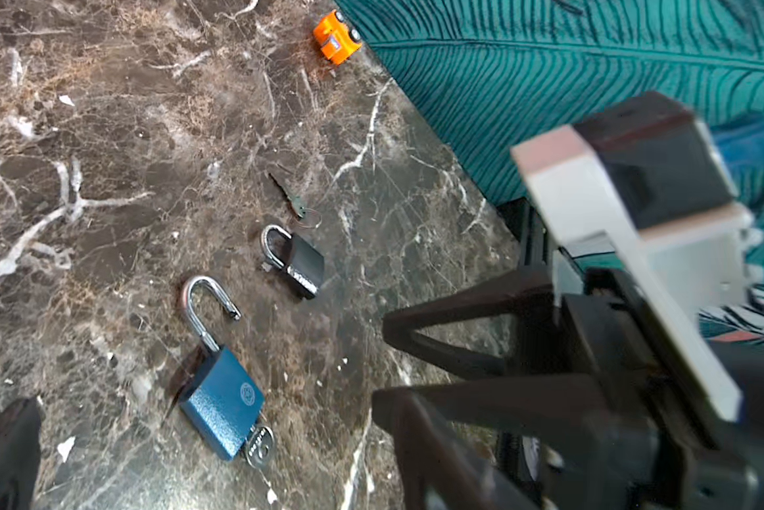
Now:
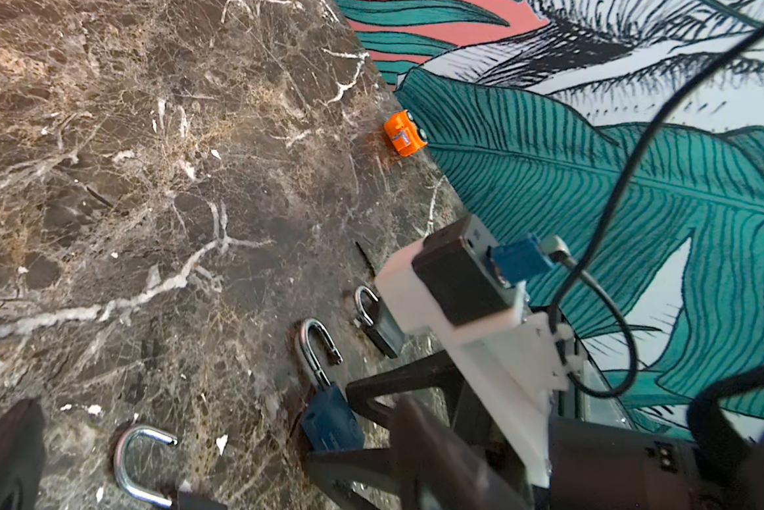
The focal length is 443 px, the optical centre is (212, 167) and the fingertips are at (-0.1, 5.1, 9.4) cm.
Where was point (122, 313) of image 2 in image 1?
out of view
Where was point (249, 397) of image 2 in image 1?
[109, 384]
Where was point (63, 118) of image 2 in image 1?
out of view
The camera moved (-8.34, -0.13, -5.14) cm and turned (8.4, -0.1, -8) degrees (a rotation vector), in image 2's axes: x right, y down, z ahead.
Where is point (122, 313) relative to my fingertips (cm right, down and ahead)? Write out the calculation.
In image 1: out of view, so can't triangulate
Depth by eye ≈ 21.9 cm
Right of the camera ≈ -4.4 cm
Down from the camera ≈ 6.8 cm
Offset = (right, down, depth) − fingertips = (-4.4, 6.8, 21.9) − (-0.1, 5.1, 9.4) = (-4.3, 1.7, 12.5) cm
Between the fingers? no
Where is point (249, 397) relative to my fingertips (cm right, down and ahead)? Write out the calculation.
In image 1: (109, 384)
Lens distortion: small
Without the rotation = (109, 384) rotated by (-8.4, 0.1, 8) degrees = (64, 452)
Parallax in x = 64 − 249 = -185 px
Pixels from centre = 64 − 212 = -148 px
Depth = (focal length × move right − pixels from centre × move ahead) / parallax = (443 × (-8.34) − (-148) × (-5.14)) / (-185) = (-3694.62 − 760.72) / (-185) = -4455.34 / (-185) = 24.1 cm
Right of the camera ≈ 2.0 cm
Down from the camera ≈ 11.7 cm
Offset = (right, down, depth) − fingertips = (2.0, 11.7, 24.1) − (-0.1, 5.1, 9.4) = (2.1, 6.6, 14.7) cm
Between the fingers? no
